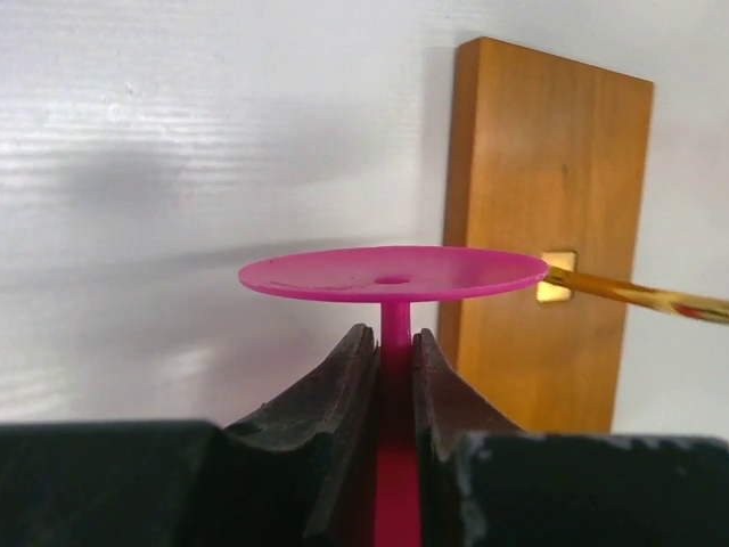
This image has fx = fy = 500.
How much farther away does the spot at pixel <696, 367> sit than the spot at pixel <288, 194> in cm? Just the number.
14.8
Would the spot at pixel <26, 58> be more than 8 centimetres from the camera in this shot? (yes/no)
Yes.
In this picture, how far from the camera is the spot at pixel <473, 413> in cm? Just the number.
8.2
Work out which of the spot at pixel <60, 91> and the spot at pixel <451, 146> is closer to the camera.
spot at pixel <60, 91>
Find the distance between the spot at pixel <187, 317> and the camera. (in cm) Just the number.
19.6
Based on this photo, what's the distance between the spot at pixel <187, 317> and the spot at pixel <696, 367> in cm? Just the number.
36.1
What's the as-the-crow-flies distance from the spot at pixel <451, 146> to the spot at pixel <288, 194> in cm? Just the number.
8.0
